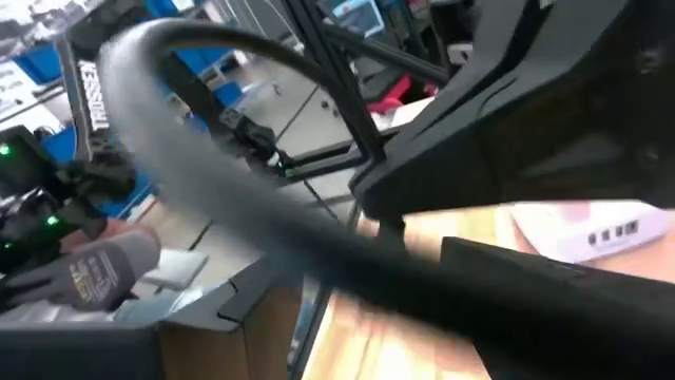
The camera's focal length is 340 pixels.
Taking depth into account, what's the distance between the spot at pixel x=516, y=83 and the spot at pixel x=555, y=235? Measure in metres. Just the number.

0.243

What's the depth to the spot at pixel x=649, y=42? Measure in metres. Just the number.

0.073

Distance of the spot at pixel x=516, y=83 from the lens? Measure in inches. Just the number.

3.4

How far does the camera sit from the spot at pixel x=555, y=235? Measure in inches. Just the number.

11.0

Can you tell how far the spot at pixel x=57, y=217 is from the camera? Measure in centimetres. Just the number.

41.8

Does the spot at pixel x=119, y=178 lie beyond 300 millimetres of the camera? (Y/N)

Y

